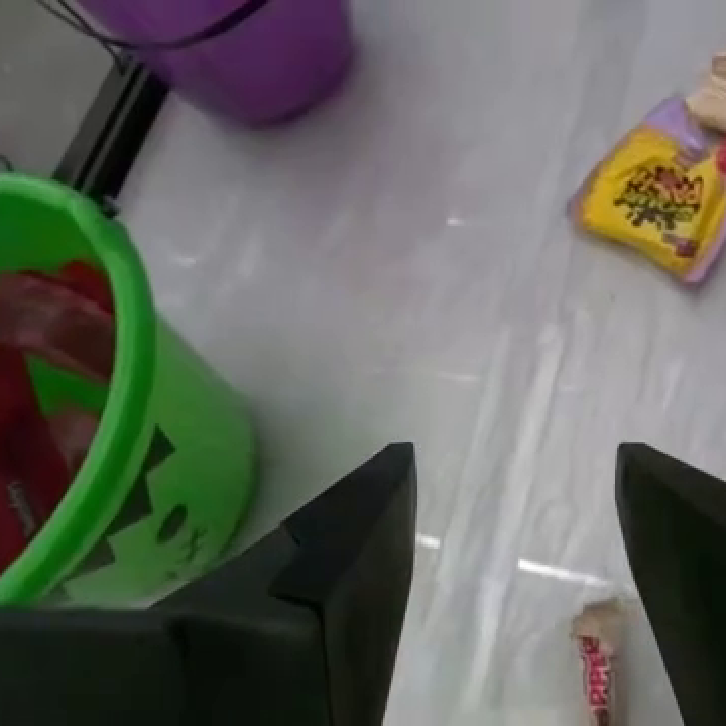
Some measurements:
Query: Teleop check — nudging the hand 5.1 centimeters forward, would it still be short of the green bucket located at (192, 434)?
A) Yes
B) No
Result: A
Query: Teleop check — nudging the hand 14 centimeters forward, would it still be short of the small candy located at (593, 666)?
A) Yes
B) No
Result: B
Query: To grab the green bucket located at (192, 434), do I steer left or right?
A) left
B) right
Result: A
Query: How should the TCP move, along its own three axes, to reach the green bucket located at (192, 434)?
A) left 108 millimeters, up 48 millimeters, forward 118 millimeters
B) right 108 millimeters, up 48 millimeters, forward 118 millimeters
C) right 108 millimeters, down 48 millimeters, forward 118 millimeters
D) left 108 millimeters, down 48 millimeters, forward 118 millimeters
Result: D
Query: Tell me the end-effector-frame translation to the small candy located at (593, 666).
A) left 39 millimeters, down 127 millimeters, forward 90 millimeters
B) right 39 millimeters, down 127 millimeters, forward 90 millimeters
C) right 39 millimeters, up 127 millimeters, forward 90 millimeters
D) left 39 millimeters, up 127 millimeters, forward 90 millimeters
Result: B
